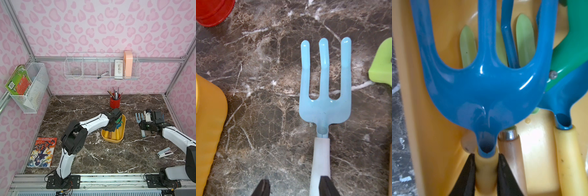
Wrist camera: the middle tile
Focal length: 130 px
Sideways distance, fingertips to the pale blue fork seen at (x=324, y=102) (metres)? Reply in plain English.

0.037 m right or so.

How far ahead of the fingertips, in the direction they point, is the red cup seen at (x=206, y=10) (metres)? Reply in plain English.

Looks like 0.199 m.

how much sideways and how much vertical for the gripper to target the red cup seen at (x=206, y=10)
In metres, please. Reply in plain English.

Move 0.147 m left and 0.136 m up.

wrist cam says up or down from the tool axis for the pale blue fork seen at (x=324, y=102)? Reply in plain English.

Go up to aim at the pale blue fork seen at (x=324, y=102).

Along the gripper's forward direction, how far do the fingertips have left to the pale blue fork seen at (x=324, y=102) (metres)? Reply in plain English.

The pale blue fork seen at (x=324, y=102): 0.090 m.

